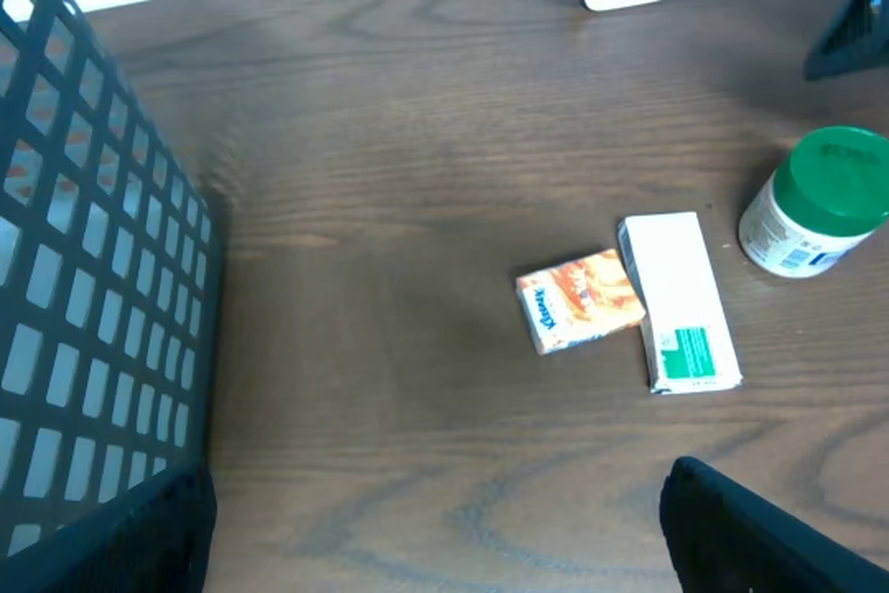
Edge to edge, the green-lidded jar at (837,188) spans 63 millimetres.
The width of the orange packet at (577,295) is 72 millimetres.
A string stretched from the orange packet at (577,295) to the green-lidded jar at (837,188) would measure 162 millimetres.
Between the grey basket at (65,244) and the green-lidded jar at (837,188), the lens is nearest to the grey basket.
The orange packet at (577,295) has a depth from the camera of 362 millimetres.
